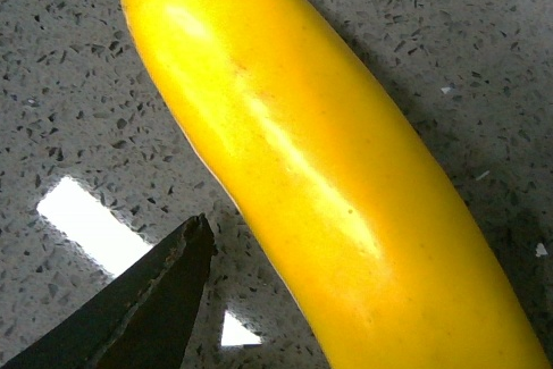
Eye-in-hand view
1. Are the gripper fingertips closer than 1 centimetre to the banana @ (x=383, y=257)? Reply YES or NO.
NO.
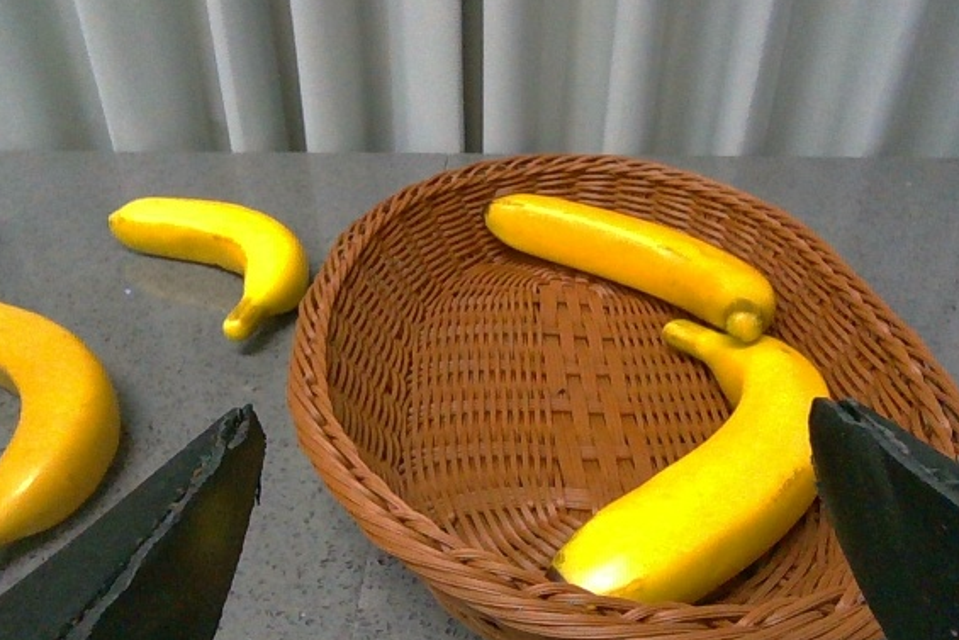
2. Are the gripper fingertips closer than 50 centimetres to the banana basket @ (x=484, y=391)? Reply YES or NO.
YES.
